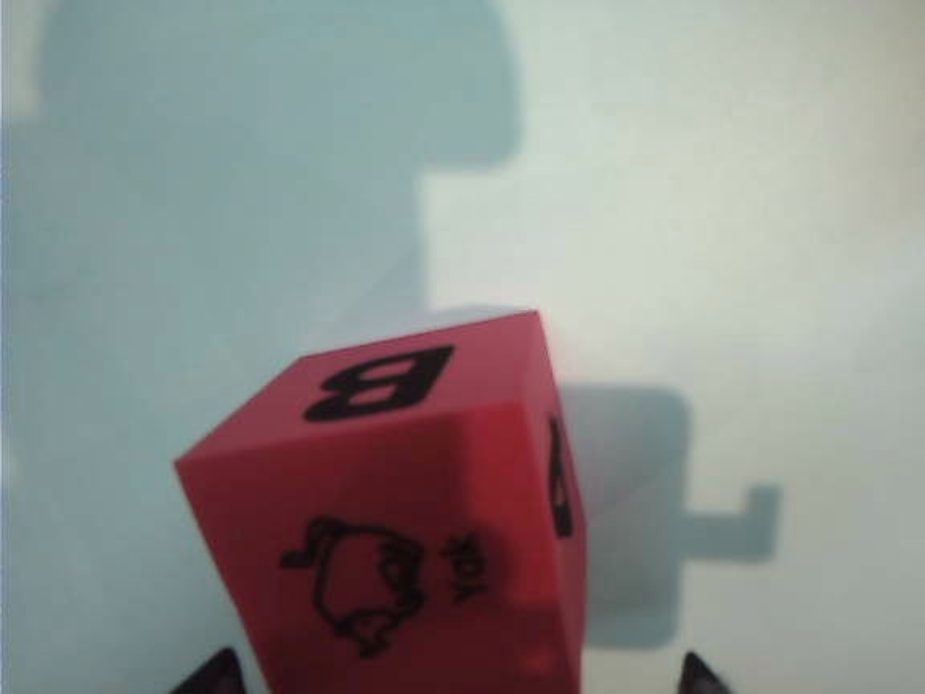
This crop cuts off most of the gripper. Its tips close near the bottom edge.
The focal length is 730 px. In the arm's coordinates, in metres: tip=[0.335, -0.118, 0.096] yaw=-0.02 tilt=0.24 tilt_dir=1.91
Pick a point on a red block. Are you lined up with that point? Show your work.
Red block: at (387, 506)
Going straight down, the gripper lands at: (469, 631)
Error right in the image ~ -0.011 m
Error up in the image ~ 0.020 m
Image right, in the arm's axes = (cos(yaw), sin(yaw)) = (cos(-0.02), sin(-0.02)) = (1.000, -0.020)
Image up, in the arm's axes = (-sin(yaw), cos(yaw)) = (0.020, 1.000)
Move = error right * image right + error up * image up = -0.011 * (1.000, -0.020) + 0.020 * (0.020, 1.000) = (-0.011, 0.020) m
Goal = tip + move = (0.335, -0.118) + (-0.011, 0.020) = (0.324, -0.098) m
Distance to move = sqrt((-0.011)**2 + 0.020**2) = 0.023 m
Lined up (within 0.02 m)? 0.023 >= 0.02, so no
